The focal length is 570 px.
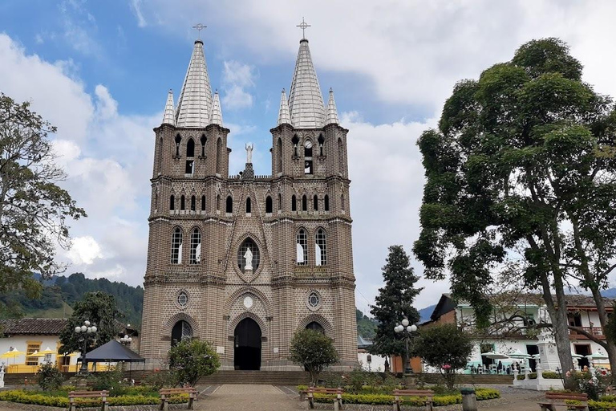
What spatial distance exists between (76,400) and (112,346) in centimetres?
986

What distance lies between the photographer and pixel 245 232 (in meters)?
38.7

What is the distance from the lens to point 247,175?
134 feet

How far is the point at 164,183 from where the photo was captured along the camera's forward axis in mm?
38344

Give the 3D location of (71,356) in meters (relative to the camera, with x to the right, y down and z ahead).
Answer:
(-16.72, 10.65, 40.38)

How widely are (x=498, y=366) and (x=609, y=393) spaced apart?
68.7 feet

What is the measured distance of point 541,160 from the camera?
20.7 m

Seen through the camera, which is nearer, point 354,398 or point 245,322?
point 354,398

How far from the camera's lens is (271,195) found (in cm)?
3953

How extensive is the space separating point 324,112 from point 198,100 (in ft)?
30.4

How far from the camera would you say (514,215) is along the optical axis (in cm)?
2075

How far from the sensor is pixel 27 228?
1941 cm

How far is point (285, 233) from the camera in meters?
37.7

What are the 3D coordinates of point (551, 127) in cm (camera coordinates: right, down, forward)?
(892, -286, 2089)

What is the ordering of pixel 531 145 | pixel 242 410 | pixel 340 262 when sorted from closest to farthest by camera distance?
1. pixel 242 410
2. pixel 531 145
3. pixel 340 262

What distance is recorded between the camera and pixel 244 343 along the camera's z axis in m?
37.2

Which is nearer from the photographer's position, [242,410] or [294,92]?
[242,410]

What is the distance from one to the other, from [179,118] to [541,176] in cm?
2708

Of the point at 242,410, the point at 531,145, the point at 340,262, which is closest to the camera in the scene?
the point at 242,410

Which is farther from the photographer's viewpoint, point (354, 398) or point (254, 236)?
point (254, 236)

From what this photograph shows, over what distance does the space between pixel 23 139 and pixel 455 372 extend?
18635 mm

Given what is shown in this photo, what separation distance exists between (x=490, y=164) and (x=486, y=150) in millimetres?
1076

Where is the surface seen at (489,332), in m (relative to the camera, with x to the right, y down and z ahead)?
(7.58, 5.31, 23.81)
